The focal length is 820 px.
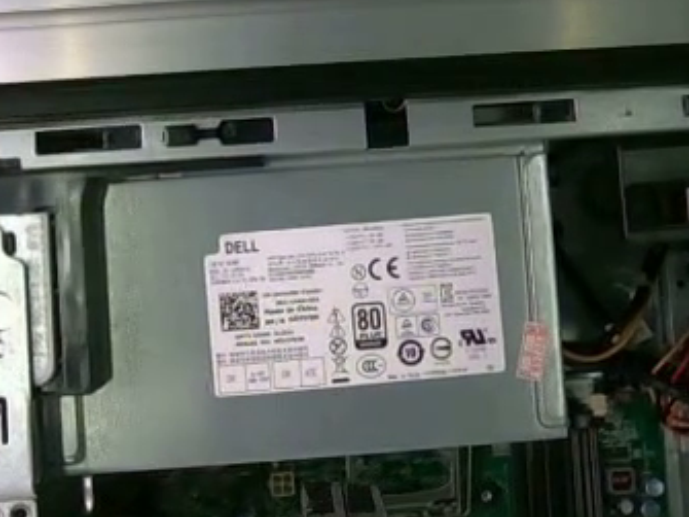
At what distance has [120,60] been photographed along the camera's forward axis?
36.7 cm

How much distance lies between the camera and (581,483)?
0.365 meters

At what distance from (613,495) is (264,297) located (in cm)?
22.5

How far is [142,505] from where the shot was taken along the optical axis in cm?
34.7

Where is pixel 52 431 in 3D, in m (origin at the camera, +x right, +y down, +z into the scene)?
(-0.075, 0.044, 0.207)

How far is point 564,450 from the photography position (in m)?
0.364

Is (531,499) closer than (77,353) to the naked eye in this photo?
No

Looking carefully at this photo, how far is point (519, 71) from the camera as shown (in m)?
0.211

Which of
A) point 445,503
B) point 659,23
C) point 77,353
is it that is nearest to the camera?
point 77,353

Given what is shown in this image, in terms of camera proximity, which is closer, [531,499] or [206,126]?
[206,126]

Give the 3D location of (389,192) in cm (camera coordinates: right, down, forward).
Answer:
(1.2, -1.8, 21.8)

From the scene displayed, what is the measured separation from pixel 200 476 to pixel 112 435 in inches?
5.80

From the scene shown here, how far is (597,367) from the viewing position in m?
0.362

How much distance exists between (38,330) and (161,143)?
0.056 metres

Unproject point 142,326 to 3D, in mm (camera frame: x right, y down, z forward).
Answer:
(-53, 18, 212)

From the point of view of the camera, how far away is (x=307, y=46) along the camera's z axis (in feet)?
1.230

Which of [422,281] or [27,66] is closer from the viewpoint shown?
[422,281]

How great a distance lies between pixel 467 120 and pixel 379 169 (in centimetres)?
2.6

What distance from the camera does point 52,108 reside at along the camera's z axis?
0.199 meters

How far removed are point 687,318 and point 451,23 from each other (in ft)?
0.557

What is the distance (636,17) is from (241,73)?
0.845ft

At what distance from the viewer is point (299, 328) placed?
0.710 ft

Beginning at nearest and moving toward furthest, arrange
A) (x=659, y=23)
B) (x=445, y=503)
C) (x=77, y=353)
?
(x=77, y=353)
(x=445, y=503)
(x=659, y=23)
